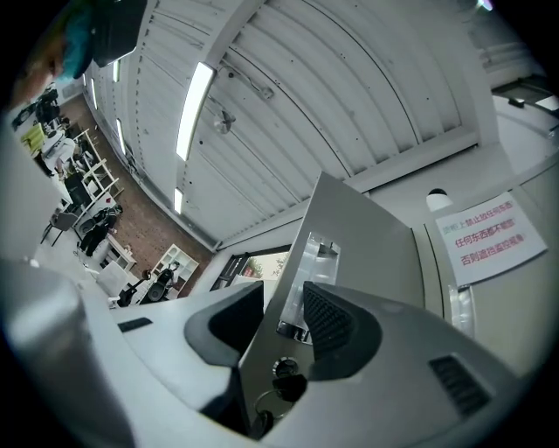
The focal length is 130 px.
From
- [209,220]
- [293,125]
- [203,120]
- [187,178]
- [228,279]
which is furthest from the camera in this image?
[209,220]

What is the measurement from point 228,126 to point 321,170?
1.022m

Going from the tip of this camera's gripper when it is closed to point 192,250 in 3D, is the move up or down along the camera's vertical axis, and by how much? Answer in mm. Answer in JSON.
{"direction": "down", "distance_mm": 993}

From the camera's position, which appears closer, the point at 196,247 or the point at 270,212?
the point at 270,212

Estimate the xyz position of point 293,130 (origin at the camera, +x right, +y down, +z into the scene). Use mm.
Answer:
(107, -876, 1168)

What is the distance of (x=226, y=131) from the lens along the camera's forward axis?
3.161 ft

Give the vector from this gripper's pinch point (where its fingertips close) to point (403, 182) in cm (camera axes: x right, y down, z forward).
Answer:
(101.2, -35.8, 74.4)

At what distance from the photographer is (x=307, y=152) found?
1.284 m

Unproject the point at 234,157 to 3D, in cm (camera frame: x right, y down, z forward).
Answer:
(-65.3, -83.7, 165.7)

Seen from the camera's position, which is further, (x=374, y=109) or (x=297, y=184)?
(x=297, y=184)

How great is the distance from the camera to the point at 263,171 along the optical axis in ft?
5.452

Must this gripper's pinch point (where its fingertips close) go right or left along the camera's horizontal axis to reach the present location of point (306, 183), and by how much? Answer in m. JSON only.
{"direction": "right", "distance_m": 0.298}

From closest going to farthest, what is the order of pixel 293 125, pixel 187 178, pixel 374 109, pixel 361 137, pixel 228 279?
pixel 374 109
pixel 361 137
pixel 293 125
pixel 187 178
pixel 228 279

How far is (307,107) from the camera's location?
96.4 centimetres

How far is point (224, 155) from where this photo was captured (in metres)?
1.678

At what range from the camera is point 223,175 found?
1.971 m

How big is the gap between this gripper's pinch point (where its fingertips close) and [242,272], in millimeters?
2992

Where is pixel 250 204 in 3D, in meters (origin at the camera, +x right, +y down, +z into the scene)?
(-0.560, -0.260, 2.265)

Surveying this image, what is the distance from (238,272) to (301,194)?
2278 millimetres

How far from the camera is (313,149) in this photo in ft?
4.053

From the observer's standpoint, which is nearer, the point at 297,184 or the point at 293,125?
the point at 293,125

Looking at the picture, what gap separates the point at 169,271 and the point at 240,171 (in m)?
3.173

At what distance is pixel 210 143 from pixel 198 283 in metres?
3.970

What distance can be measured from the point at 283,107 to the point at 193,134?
100.2 cm

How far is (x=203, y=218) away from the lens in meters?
3.499

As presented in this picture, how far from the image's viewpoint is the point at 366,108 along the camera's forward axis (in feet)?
2.578

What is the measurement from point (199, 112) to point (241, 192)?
132.3cm
